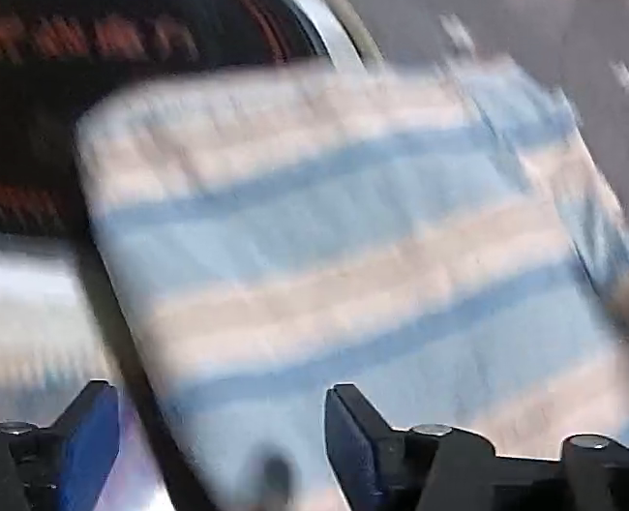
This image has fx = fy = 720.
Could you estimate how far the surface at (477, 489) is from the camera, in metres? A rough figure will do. That's 0.09 metres.
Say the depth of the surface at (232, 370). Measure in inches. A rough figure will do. That's 8 inches.
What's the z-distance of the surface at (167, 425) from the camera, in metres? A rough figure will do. The depth is 0.20 metres.
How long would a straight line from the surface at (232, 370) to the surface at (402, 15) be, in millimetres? Around 252 millimetres.
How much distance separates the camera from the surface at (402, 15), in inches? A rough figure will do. Somewhere near 15 inches.
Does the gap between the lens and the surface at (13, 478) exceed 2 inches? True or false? true
